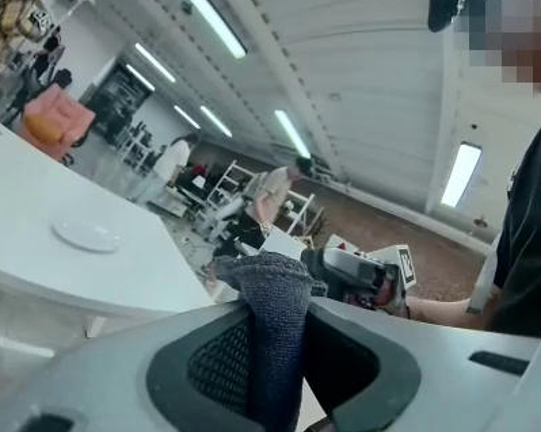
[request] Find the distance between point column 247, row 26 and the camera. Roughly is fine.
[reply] 6 feet
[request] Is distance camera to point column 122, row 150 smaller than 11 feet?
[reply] nope
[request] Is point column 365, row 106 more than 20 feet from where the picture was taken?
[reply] nope
